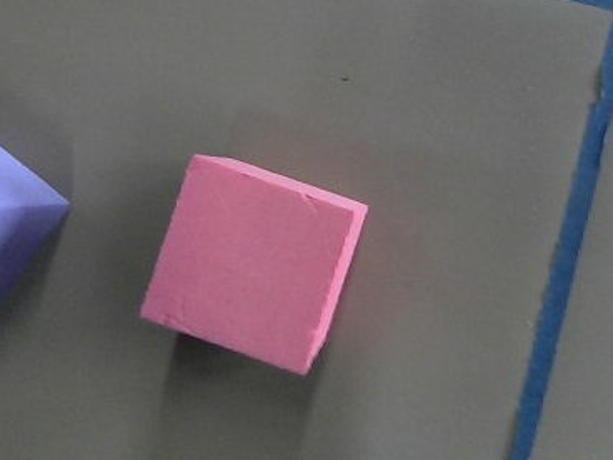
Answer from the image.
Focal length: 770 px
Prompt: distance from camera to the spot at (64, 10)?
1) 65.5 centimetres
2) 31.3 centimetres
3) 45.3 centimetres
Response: 2

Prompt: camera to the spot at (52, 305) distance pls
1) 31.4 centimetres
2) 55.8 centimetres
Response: 1

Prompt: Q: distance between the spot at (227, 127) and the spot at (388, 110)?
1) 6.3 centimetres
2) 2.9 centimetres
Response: 1

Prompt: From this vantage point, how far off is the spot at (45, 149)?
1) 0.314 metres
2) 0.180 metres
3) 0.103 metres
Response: 1

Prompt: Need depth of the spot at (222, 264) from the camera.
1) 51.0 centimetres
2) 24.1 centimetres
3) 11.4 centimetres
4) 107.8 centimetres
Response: 2

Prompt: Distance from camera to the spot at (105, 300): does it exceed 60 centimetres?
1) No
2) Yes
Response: 1

